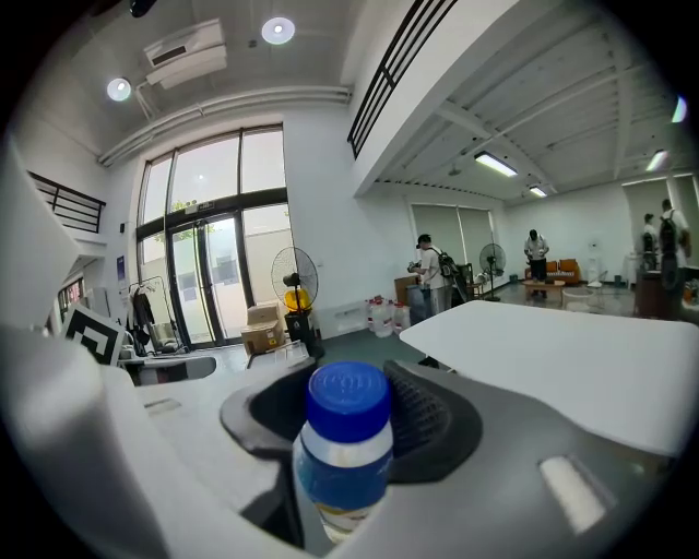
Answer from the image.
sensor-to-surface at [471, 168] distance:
8 ft
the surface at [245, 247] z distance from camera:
9 ft
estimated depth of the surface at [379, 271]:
10 ft
